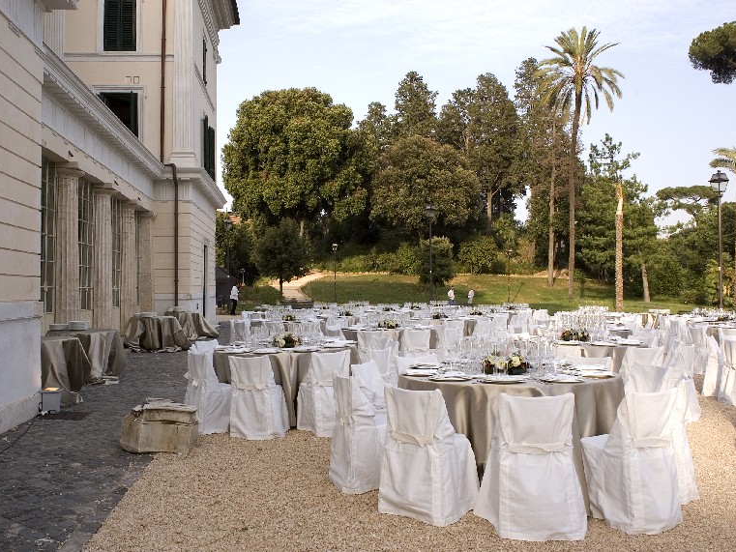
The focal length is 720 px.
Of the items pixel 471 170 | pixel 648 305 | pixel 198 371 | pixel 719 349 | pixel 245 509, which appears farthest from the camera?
pixel 471 170

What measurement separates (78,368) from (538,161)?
40405 millimetres

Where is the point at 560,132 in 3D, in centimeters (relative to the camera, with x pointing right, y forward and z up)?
(1198, 4444, 891)

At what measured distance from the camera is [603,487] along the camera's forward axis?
4840mm

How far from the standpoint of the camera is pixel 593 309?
1648 centimetres

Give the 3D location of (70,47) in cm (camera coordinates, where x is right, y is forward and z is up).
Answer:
(-832, 2005, 638)

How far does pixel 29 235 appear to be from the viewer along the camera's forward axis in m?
8.66

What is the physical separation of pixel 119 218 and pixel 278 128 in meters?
26.4

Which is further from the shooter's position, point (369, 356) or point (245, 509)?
point (369, 356)

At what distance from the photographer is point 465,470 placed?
5.01 m

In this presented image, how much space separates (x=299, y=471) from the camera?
616 centimetres

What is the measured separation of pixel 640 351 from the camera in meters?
7.70

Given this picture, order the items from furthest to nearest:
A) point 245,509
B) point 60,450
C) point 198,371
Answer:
point 198,371
point 60,450
point 245,509

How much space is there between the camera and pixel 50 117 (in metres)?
11.9

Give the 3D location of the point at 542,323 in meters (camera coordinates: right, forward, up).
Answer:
(3.21, 13.15, -0.87)

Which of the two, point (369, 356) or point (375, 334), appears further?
point (375, 334)

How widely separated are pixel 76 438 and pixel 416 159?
38.3 m

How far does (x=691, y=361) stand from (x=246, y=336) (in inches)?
231

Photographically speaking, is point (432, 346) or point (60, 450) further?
point (432, 346)

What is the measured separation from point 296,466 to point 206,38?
21.6 m

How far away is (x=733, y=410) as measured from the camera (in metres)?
9.12

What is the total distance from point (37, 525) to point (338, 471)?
2.16 meters

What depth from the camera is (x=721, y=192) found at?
19.8m
